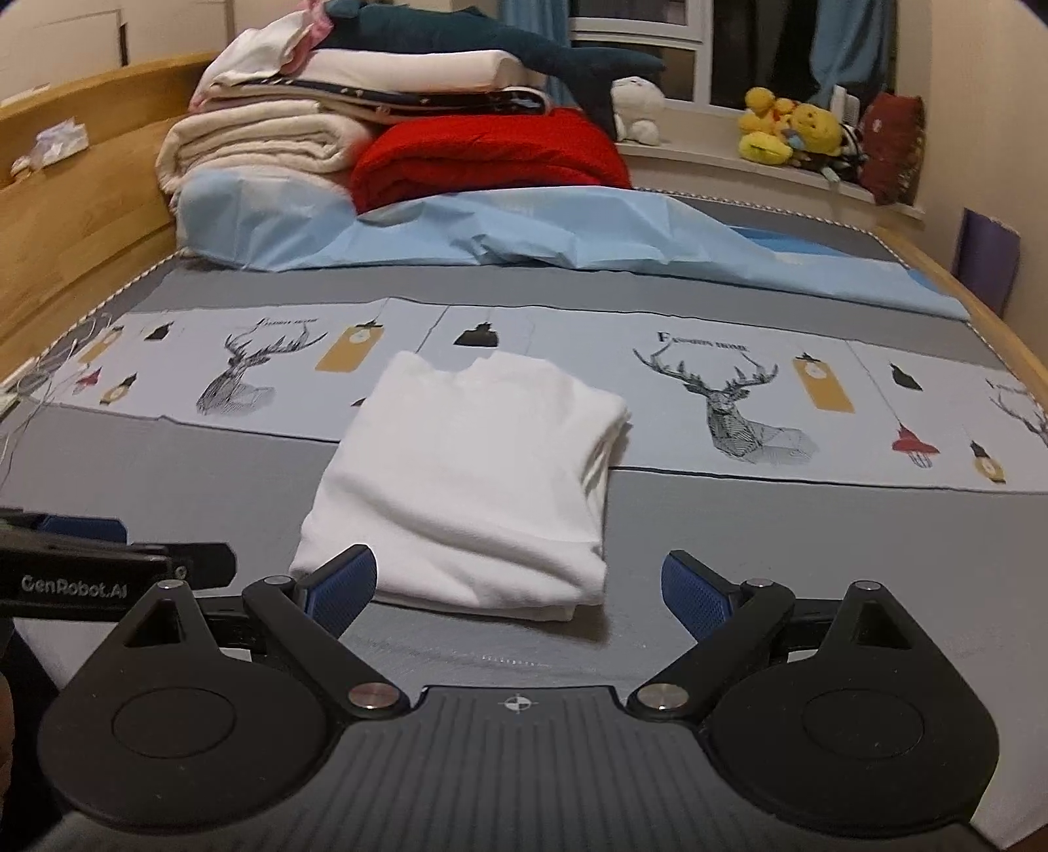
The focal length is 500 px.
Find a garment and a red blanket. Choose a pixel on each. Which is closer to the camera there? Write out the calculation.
Garment: at (471, 480), depth: about 36.9 cm
Red blanket: at (420, 158), depth: about 82.2 cm
Compare the depths: 36.9 < 82.2
Closer to the camera: garment
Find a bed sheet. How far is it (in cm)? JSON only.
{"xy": [842, 533], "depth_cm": 36.2}
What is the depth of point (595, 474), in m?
0.394
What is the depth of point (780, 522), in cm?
37.9
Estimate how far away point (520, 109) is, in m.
0.853
